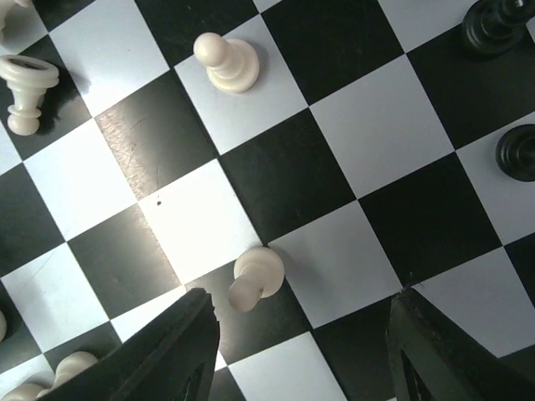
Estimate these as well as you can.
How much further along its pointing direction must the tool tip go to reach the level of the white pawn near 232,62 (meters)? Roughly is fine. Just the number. 0.03
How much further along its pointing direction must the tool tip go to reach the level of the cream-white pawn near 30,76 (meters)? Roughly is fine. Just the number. 0.04
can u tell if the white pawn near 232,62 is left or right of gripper left
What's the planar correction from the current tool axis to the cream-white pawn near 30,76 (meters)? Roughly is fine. left 0.08, up 0.05
